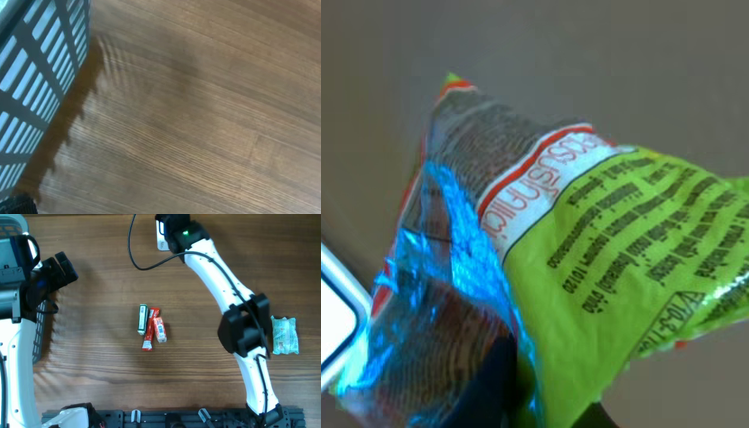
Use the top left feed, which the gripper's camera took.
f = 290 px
Only counting the approach direction, the basket seen at (x=13, y=59) is forward of the fingertip plane by 7.8 cm.
The side-to-side move that centers the gripper on the basket seen at (x=13, y=59) is 9.0 cm left.
